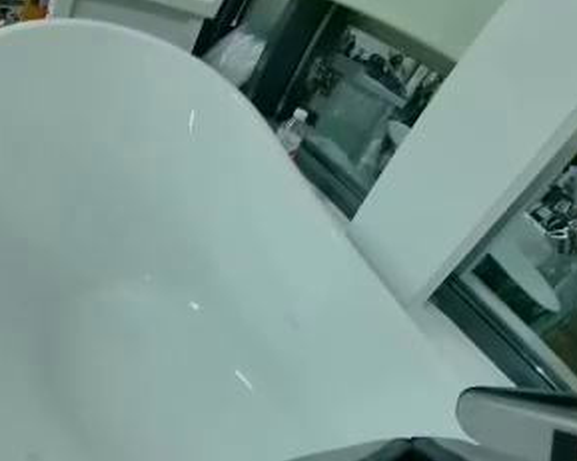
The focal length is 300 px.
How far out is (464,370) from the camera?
585 millimetres

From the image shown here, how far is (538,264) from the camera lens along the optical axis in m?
0.756

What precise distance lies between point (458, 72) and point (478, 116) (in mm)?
90

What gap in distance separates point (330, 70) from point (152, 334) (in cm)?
119.9

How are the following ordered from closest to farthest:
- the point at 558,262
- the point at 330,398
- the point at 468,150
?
the point at 468,150
the point at 330,398
the point at 558,262

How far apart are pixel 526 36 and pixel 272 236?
2.007ft

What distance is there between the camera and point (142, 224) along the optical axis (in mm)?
837

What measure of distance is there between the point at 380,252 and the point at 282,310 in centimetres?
25.1

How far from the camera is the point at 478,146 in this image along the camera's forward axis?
0.436m

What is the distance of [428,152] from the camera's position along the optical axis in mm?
504

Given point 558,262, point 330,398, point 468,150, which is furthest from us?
point 558,262

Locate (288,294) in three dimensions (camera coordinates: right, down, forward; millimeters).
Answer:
(-4, 135, 657)

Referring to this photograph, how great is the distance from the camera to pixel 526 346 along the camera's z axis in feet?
2.121

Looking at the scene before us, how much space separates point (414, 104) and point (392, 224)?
2.845 feet

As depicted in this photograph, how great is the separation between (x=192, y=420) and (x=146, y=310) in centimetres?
31.0

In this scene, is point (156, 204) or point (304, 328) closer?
point (304, 328)

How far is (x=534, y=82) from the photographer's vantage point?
360 millimetres

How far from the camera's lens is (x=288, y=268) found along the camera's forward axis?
65.9cm

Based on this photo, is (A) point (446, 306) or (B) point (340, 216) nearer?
(A) point (446, 306)

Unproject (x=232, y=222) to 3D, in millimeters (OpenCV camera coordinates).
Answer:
(-133, -20, 770)

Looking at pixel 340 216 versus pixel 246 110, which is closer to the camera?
pixel 246 110

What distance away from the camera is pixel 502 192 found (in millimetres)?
409

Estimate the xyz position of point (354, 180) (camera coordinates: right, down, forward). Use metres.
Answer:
(0.241, -0.195, 1.159)
